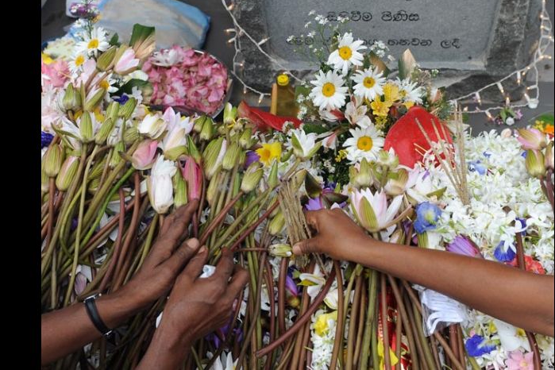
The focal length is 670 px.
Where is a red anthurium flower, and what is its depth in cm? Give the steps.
Location: (414, 136)
Opposite edges: (386, 150), (437, 117)
Apparent size = sqrt((437 - 386)^2 + (150 - 117)^2) = 61 px
True size ≈ 11.4 cm
Distance = focal length * true size / apparent size = 670 * 11.4 / 61 = 125.2 cm
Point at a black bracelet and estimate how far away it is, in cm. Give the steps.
Location: (95, 315)
Opposite edges: (87, 297), (105, 334)
Apparent size = sqrt((105 - 87)^2 + (334 - 297)^2) = 41 px
True size ≈ 5.7 cm
Distance = focal length * true size / apparent size = 670 * 5.7 / 41 = 93.1 cm
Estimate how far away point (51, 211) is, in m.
1.039
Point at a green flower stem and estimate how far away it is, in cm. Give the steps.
Location: (80, 225)
Opposite edges: (66, 306), (94, 145)
Apparent size = sqrt((94 - 66)^2 + (306 - 145)^2) = 163 px
True size ≈ 25.1 cm
Distance = focal length * true size / apparent size = 670 * 25.1 / 163 = 103.2 cm
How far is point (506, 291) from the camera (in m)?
0.909
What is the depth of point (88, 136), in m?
1.107
